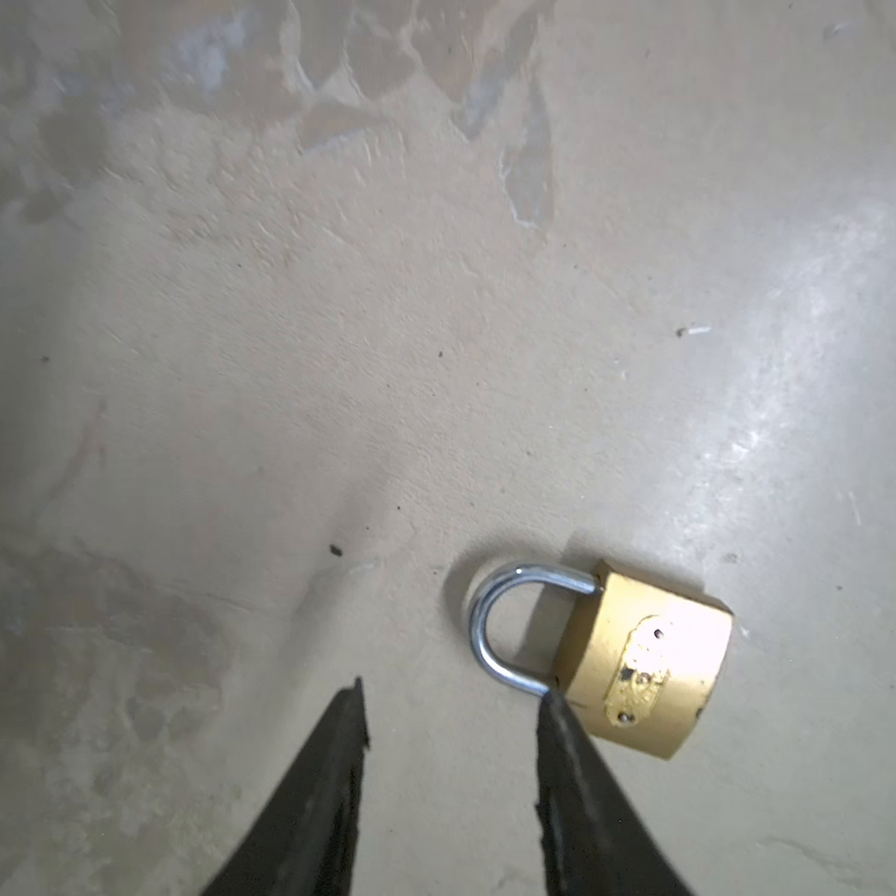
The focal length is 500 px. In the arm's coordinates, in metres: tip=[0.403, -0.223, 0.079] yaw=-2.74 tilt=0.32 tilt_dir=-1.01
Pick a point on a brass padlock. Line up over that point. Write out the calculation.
Brass padlock: pixel (647, 639)
Where the gripper would land: (458, 576)
Error right in the picture ~ 0.054 m
Error up in the picture ~ -0.010 m
Picture right, in the arm's axes = (cos(yaw), sin(yaw)) = (cos(-2.74), sin(-2.74)) = (-0.920, -0.391)
Picture up, in the arm's axes = (-sin(yaw), cos(yaw)) = (0.391, -0.920)
Move = error right * picture right + error up * picture up = 0.054 * (-0.920, -0.391) + (-0.010) * (0.391, -0.920) = (-0.054, -0.012) m
Goal = tip + move = (0.403, -0.223) + (-0.054, -0.012) = (0.349, -0.235) m
Distance to move = sqrt((-0.054)**2 + (-0.012)**2) = 0.055 m
Lined up before the move (within 0.02 m)? 0.055 >= 0.02, so no
